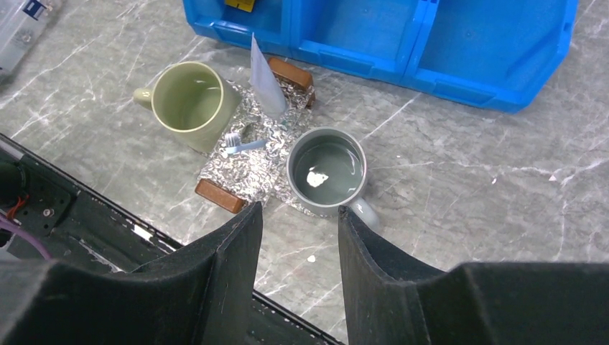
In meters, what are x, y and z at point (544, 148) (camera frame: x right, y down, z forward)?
(0.314, -0.030, 0.415)

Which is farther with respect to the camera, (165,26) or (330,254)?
(165,26)

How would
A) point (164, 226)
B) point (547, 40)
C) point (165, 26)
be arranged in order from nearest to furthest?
point (547, 40) < point (164, 226) < point (165, 26)

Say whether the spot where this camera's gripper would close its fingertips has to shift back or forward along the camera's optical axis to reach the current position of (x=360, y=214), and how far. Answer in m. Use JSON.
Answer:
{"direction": "forward", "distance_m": 0.191}

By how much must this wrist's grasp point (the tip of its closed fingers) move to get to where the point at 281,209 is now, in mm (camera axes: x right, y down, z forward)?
(-33, 34, 281)

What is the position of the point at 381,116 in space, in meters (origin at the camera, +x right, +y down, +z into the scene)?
(0.101, -0.077, 0.441)

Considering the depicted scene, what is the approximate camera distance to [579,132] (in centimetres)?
41.4

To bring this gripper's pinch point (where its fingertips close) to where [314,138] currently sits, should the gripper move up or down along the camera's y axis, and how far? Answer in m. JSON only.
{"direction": "up", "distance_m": 0.057}

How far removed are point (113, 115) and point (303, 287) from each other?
38.6 cm

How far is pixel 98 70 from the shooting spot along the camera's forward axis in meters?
0.493

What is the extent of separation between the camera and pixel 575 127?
0.416 metres

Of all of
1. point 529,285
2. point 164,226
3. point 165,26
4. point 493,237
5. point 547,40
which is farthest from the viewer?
point 165,26

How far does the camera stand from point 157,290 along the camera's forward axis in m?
0.049

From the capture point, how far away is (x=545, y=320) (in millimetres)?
30

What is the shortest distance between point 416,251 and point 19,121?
634mm

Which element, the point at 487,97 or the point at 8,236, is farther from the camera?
the point at 8,236

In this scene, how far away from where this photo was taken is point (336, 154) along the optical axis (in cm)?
41.4

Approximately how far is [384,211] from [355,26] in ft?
0.903

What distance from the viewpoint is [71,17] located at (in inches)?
20.22

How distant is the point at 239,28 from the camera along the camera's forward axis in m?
0.422

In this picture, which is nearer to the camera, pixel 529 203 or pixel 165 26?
pixel 529 203

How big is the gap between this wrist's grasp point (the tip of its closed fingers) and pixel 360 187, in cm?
19.7

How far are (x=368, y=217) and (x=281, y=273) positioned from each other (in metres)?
0.154

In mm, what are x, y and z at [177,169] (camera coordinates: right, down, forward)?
(-194, -3, 454)

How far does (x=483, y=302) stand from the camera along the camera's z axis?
1.21 inches

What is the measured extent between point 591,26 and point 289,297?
0.565 metres

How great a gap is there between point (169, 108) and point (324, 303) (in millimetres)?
325
